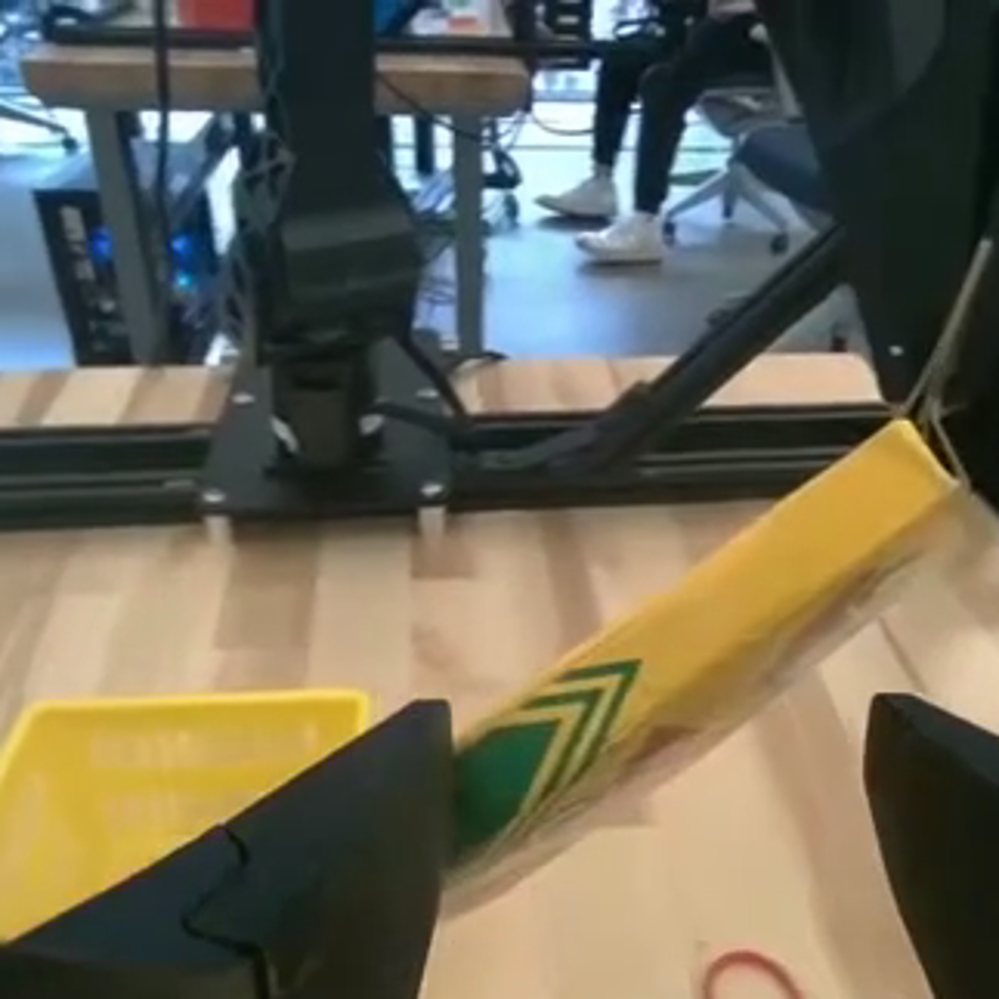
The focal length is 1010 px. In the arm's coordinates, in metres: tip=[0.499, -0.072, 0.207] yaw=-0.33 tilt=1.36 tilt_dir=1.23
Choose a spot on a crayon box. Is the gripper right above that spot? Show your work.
Crayon box: at (700, 663)
Where the gripper would land: (674, 741)
Error right in the picture ~ 0.003 m
Error up in the picture ~ 0.002 m
Picture right, in the arm's axes = (cos(yaw), sin(yaw)) = (cos(-0.33), sin(-0.33)) = (0.946, -0.324)
Picture up, in the arm's axes = (-sin(yaw), cos(yaw)) = (0.324, 0.946)
Move = error right * picture right + error up * picture up = 0.003 * (0.946, -0.324) + 0.002 * (0.324, 0.946) = (0.003, 0.001) m
Goal = tip + move = (0.499, -0.072) + (0.003, 0.001) = (0.502, -0.071) m
Length of the move = sqrt(0.003**2 + 0.001**2) = 0.003 m
Lined up (within 0.02 m)? 0.003 < 0.02, so yes
